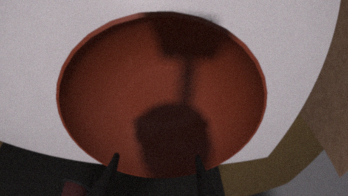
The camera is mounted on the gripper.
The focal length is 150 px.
Input: How far is the surface at (235,165) from where the picture was taken?
Output: About 2262 millimeters.
Input: If you measured from the camera, would the bowl at (161,93) or the surface at (208,35) be closer?
Output: The surface at (208,35).
Input: What distance separates the surface at (154,30) from the camera?
Output: About 109 millimeters.
Input: For this image, determine the depth of the surface at (199,88).
Output: About 169 millimeters.
Input: Please report the distance between the lens and the surface at (56,9).
Output: About 105 millimeters.
